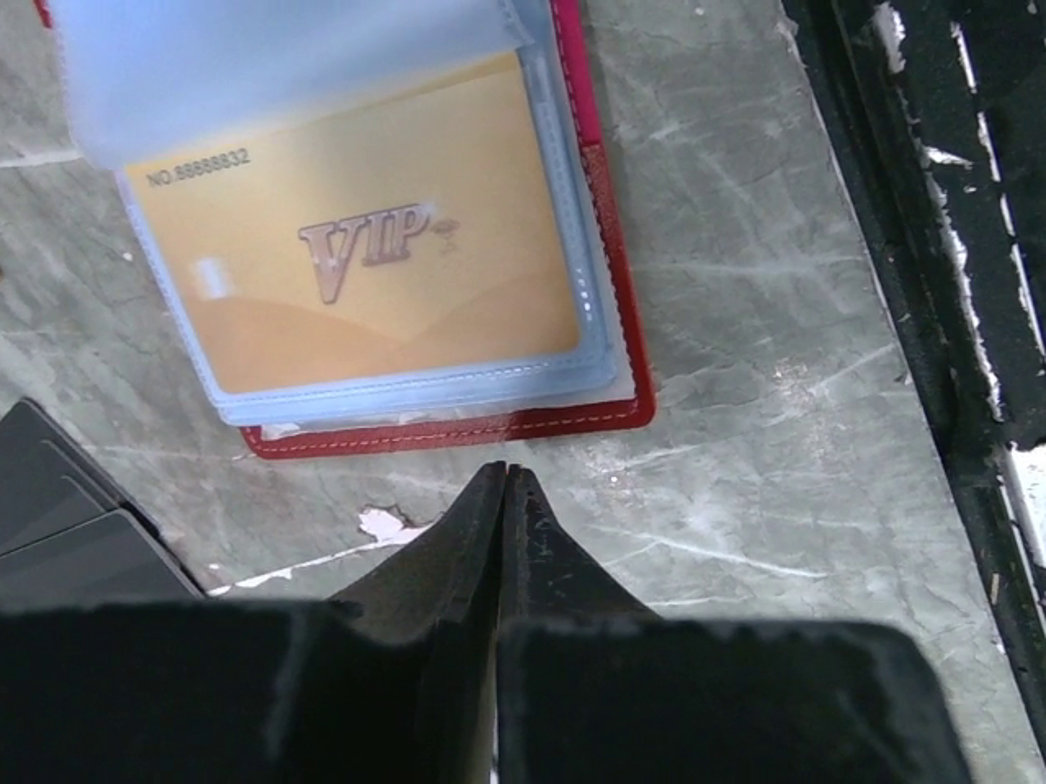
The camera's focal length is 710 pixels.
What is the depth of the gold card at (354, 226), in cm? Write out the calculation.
Actual size ≈ 5.0 cm
Edge pixels: (322, 118), (398, 371)
Size in the image = sqrt((398 - 322)^2 + (371 - 118)^2) = 264 px
Depth = focal length * actual size / size in the image = 710 * 5.0 / 264 = 13.4 cm
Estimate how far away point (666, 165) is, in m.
0.125
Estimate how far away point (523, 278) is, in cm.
12.9
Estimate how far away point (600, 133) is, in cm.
12.5
